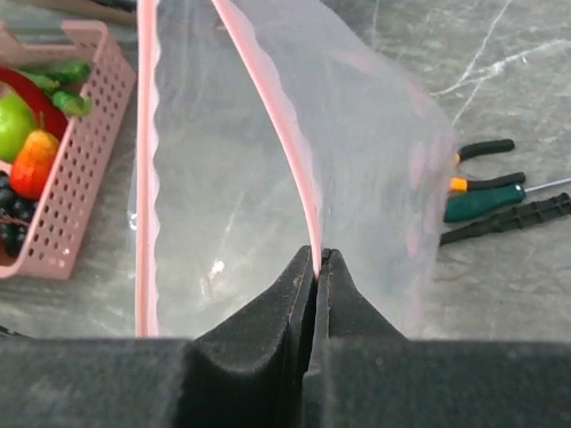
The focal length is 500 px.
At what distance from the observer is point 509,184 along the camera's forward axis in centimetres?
47.1

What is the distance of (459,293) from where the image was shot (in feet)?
1.506

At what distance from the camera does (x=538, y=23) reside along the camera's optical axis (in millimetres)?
532

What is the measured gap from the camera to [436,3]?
57.4cm

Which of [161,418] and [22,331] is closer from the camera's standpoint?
[161,418]

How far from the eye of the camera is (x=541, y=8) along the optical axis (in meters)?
0.538

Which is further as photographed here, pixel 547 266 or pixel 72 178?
pixel 72 178

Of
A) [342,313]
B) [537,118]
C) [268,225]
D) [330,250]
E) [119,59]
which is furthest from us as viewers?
[119,59]

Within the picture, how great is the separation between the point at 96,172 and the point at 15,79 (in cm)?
12.5

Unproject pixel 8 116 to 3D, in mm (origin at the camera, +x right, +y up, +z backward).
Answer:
(-300, 106, -568)

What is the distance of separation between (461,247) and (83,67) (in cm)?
43.8

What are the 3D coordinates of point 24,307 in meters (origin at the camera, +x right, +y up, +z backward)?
(-0.280, -0.101, -0.570)

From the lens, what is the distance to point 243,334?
83 millimetres

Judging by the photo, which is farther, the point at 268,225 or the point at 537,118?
the point at 537,118

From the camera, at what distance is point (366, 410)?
31mm

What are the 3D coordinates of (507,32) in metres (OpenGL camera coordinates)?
(0.256, 0.209, -0.538)

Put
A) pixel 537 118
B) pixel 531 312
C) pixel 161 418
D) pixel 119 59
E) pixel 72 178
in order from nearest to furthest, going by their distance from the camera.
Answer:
pixel 161 418, pixel 531 312, pixel 537 118, pixel 72 178, pixel 119 59

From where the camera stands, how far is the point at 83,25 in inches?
22.80

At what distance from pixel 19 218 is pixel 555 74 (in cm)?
60.3

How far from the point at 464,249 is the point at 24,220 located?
464 millimetres

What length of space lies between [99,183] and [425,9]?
1.430ft

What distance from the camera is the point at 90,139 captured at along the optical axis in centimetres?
56.7

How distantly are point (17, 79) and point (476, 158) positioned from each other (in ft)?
1.533
